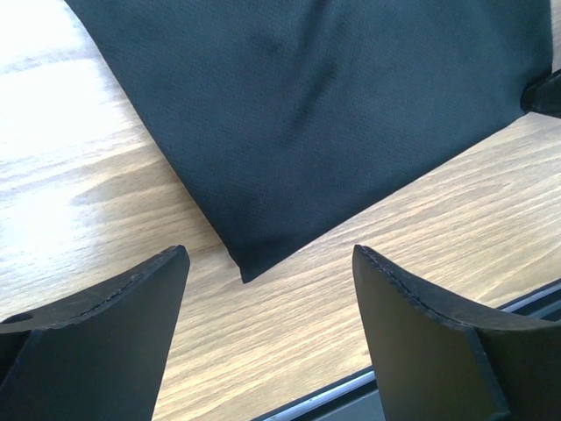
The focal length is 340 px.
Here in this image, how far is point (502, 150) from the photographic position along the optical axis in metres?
0.228

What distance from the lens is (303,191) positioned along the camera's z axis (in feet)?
0.618

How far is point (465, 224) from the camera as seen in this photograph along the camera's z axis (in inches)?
9.43

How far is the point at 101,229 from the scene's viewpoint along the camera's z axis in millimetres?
160

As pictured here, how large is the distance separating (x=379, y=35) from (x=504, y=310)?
25.2 centimetres

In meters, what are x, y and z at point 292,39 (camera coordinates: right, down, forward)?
(0.004, -0.082, 0.160)

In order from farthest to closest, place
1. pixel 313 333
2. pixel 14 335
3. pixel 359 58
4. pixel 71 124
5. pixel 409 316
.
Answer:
pixel 313 333, pixel 359 58, pixel 71 124, pixel 409 316, pixel 14 335

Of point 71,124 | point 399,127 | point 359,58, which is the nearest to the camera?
point 71,124

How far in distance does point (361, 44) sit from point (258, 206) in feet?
0.320

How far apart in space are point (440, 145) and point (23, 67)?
21.2cm

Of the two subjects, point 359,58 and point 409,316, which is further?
point 359,58

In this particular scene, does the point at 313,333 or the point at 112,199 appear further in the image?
the point at 313,333

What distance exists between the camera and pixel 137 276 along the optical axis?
0.347ft

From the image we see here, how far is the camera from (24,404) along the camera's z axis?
60mm

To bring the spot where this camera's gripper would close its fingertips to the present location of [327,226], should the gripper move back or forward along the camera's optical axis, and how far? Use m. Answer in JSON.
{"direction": "forward", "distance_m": 0.052}

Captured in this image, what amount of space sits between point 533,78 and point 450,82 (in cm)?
6.3

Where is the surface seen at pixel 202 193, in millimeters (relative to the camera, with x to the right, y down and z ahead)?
(-40, -11, 170)

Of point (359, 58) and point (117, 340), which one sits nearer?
point (117, 340)

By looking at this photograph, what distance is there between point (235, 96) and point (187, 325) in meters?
0.127

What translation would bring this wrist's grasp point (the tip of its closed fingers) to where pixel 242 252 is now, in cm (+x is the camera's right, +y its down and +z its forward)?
(-1.6, 0.4, 3.8)

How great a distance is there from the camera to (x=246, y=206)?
0.591 ft

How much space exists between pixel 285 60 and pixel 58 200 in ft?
0.398

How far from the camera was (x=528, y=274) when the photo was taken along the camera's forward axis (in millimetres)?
285

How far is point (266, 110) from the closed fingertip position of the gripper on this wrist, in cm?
7.0

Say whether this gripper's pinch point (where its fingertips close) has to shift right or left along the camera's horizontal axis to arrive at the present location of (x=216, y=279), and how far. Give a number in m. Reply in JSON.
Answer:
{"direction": "left", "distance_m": 0.031}

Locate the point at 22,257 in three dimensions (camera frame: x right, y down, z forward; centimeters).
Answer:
(-11.7, 1.9, 15.3)

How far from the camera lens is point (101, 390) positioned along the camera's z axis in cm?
8.0
